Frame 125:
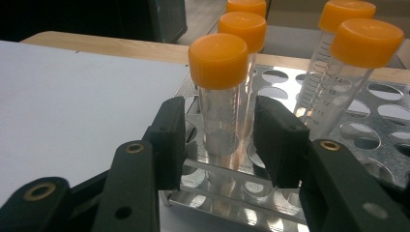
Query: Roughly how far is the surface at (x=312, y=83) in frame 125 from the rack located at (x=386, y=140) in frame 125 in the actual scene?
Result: approx. 1.8 inches
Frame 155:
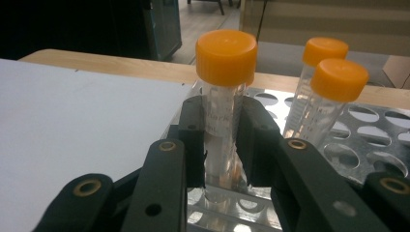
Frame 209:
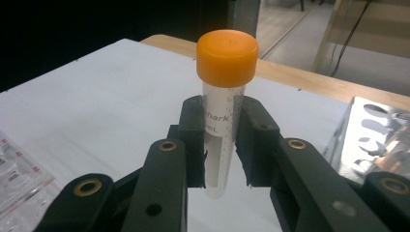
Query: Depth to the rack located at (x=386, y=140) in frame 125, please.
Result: approx. 4.2 inches
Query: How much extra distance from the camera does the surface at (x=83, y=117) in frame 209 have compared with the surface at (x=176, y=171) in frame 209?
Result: approx. 9.0 inches
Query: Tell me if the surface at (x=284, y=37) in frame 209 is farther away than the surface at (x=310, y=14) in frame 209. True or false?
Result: false
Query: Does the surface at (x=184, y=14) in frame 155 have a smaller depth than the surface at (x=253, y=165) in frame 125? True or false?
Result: false
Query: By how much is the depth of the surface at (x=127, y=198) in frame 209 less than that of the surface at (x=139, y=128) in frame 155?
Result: 7.4 inches
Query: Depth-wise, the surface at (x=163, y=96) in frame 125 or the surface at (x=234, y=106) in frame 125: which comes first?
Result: the surface at (x=234, y=106) in frame 125
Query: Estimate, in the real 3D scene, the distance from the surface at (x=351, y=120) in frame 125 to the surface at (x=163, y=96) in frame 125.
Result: approx. 7.8 inches
